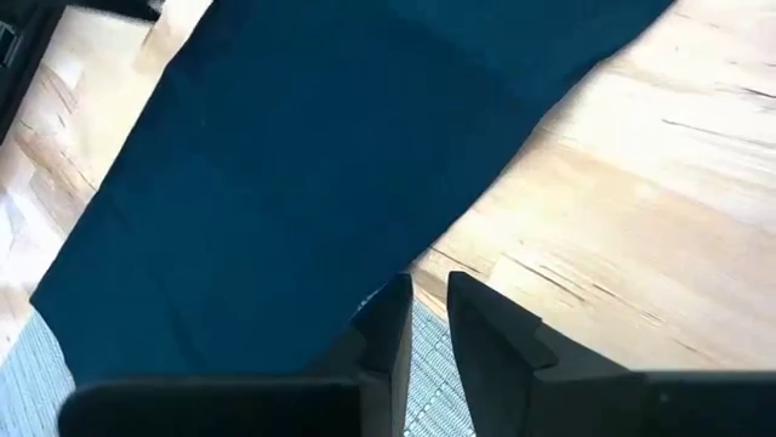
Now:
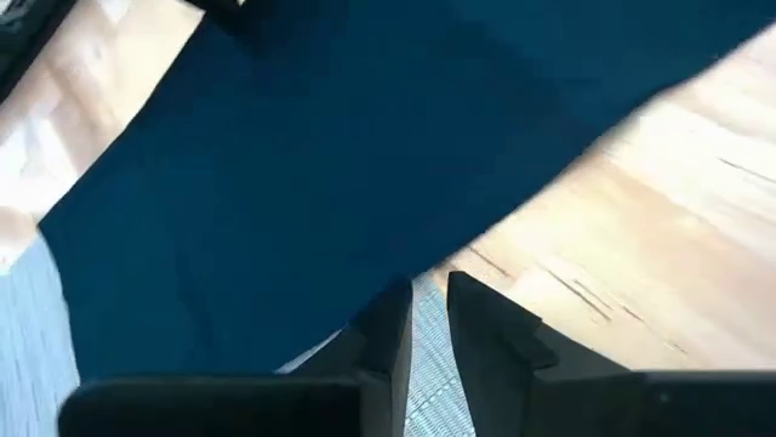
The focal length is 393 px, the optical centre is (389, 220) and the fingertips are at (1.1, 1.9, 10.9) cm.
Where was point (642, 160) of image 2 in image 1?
[588, 135]
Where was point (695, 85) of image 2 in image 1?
[630, 52]
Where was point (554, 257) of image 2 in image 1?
[519, 246]
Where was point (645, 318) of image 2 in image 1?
[617, 293]
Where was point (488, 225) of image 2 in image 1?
[451, 222]
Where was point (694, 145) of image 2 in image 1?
[636, 111]
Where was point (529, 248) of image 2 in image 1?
[492, 239]
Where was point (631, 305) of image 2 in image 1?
[602, 282]
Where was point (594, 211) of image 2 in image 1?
[550, 193]
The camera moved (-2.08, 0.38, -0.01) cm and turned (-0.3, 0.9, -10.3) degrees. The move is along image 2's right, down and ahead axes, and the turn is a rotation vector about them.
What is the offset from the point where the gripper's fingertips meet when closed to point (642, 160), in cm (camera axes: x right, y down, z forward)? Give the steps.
Match in image 1: (588, 135)
Lens distortion: small
Without the rotation = (588, 135) rotated by (0.3, -0.9, 10.3) degrees = (593, 170)
Disparity in x = 593 - 642 = -49 px
Pixels from centre = 593 - 389 = 204 px
Depth = (focal length * move right - pixels from centre * move ahead) / disparity = (393 * (-2.08) - 204 * (-0.01)) / (-49) = (-817.44 - (-2.04)) / (-49) = -815.4 / (-49) = 16.6 cm
Right of the camera = (x - centre x) * depth / focal length = (642 - 389) * 16.6 / 393 = 10.7 cm
Down from the camera = (y - centre y) * depth / focal length = (160 - 220) * 16.6 / 393 = -2.5 cm
From the fingertips = (right, down, depth) - fingertips = (10.7, -2.5, 16.6) - (1.1, 1.9, 10.9) = (9.6, -4.4, 5.7) cm
Would closing now pinch that exact spot? no
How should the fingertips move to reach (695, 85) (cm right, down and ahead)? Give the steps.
Match in image 1: (630, 52)
Lens distortion: small
Without the rotation = (630, 52) rotated by (0.3, -0.9, 10.3) degrees = (648, 96)
Disparity in x = 648 - 695 = -47 px
Pixels from centre = 648 - 389 = 259 px
Depth = (focal length * move right - pixels from centre * move ahead) / disparity = (393 * (-2.08) - 259 * (-0.01)) / (-47) = (-817.44 - (-2.59)) / (-47) = -814.85 / (-47) = 17.3 cm
Right of the camera: about 13.7 cm
Down from the camera: about -6.0 cm
From the fingertips = (right, down, depth) - fingertips = (13.7, -6.0, 17.3) - (1.1, 1.9, 10.9) = (12.6, -7.9, 6.4) cm
Would closing now pinch that exact spot? no
